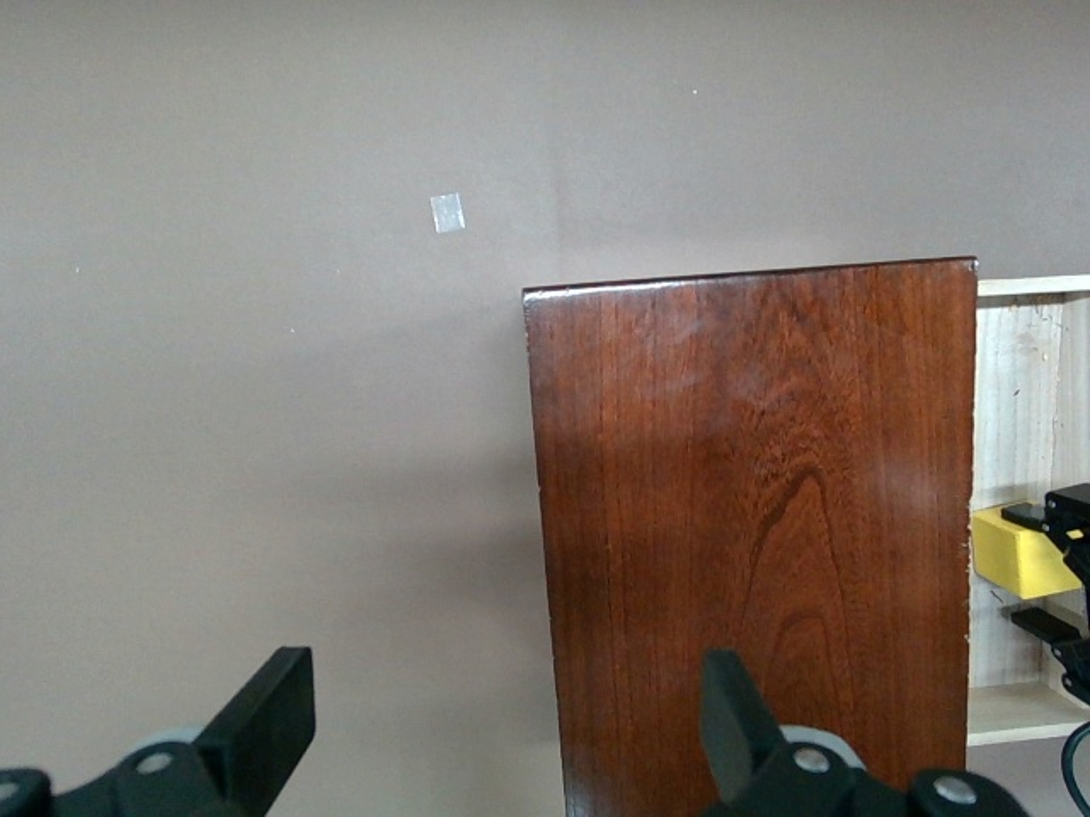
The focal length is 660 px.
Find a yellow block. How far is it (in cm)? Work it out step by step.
Pixel: (1015, 557)
Edge pixels: (1003, 586), (1038, 533)
Size in pixels = sqrt((1038 - 1003)^2 + (586 - 533)^2) = 64 px
Physical size: about 4.5 cm
Distance = focal length * physical size / size in pixels = 660 * 4.5 / 64 = 46.4 cm
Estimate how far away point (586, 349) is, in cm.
36.6
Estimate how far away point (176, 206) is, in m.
0.55
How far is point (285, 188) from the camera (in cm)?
54.8
